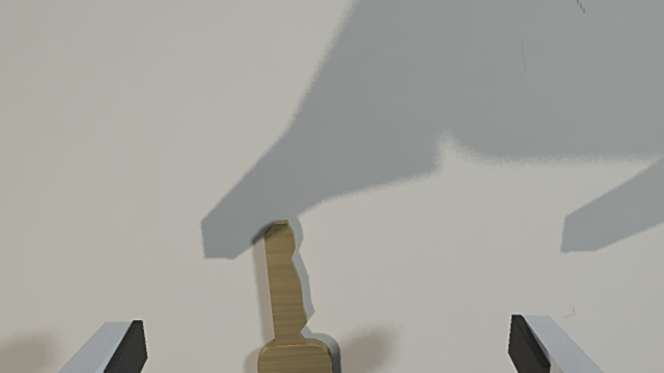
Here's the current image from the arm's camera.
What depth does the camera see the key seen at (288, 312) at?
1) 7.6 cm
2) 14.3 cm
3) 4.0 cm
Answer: 2) 14.3 cm
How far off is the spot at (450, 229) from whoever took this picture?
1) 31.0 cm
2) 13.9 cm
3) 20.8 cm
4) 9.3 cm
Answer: 2) 13.9 cm
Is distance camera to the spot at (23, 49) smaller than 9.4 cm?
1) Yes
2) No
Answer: 2) No
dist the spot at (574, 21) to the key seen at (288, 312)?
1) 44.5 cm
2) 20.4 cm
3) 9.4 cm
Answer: 3) 9.4 cm
